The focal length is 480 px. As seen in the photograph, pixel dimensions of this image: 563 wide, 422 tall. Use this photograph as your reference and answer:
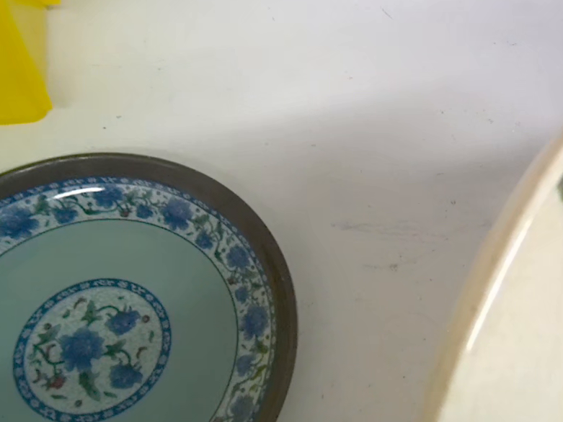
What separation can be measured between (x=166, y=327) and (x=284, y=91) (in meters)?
0.138

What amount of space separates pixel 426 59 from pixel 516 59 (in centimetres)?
7.1

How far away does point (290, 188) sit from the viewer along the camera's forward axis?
0.260m

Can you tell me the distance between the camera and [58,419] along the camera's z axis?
0.678 ft

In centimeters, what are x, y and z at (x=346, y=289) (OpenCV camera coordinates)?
(3.3, 3.5, 23.5)

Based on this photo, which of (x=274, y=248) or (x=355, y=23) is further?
(x=355, y=23)

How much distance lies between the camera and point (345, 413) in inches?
8.24

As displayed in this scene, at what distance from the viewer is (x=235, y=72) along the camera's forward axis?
0.965ft

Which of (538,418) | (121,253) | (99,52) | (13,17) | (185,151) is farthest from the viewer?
(99,52)

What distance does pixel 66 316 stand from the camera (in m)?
0.224

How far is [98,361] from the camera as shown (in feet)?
0.710

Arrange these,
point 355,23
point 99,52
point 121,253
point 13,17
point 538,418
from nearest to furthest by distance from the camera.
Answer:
point 538,418 < point 13,17 < point 121,253 < point 99,52 < point 355,23

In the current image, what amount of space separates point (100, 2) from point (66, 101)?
6.7cm

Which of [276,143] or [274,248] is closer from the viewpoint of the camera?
[274,248]

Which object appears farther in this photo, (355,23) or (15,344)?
(355,23)

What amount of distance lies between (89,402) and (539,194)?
0.630ft

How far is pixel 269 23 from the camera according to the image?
31.4 cm

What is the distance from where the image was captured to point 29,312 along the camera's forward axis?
22.5 cm

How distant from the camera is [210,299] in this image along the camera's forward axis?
0.749ft

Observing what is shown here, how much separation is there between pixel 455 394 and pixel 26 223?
214 millimetres

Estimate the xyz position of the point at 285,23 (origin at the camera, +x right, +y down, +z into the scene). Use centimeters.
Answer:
(0.6, -10.9, 31.6)

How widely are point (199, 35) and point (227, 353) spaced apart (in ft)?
0.575

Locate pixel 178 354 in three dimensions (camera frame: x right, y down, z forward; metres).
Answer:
(-0.039, 0.055, 0.218)
